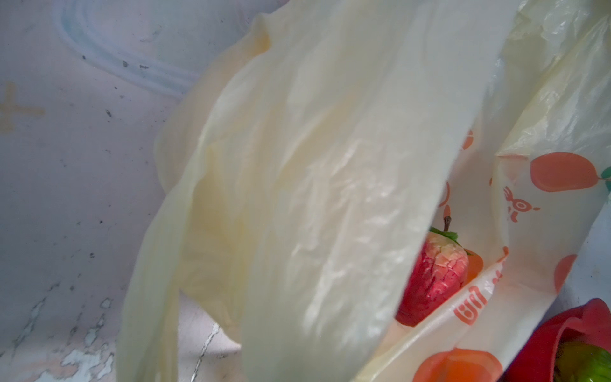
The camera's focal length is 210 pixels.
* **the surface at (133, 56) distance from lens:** 12.6cm.
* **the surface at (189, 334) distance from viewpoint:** 12.6cm.
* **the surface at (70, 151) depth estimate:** 11.2cm.
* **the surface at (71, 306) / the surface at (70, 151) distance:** 7.5cm.
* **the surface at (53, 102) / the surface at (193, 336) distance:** 14.0cm.
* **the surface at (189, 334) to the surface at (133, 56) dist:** 15.7cm.
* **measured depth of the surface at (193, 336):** 12.7cm.
